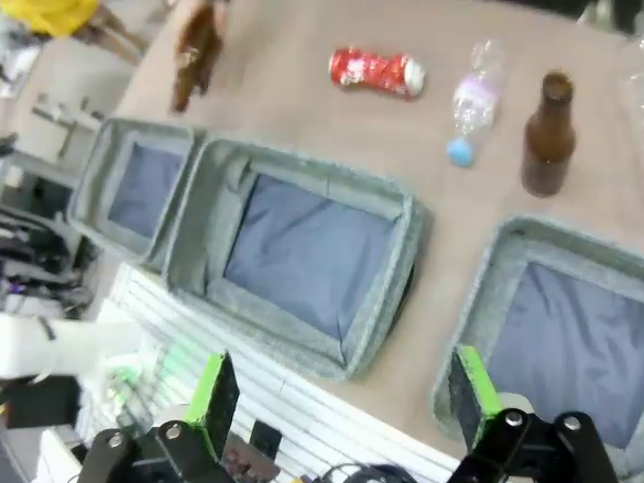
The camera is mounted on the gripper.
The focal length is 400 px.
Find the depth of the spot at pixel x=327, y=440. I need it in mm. It's roughly 612 millimetres from the lens.
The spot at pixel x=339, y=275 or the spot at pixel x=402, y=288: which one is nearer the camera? The spot at pixel x=402, y=288 sits closer.
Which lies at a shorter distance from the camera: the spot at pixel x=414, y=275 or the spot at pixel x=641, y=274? The spot at pixel x=641, y=274 is closest.
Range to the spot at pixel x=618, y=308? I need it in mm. Its depth is about 351 millimetres.
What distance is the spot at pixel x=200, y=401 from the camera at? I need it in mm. Estimated at 110 millimetres.
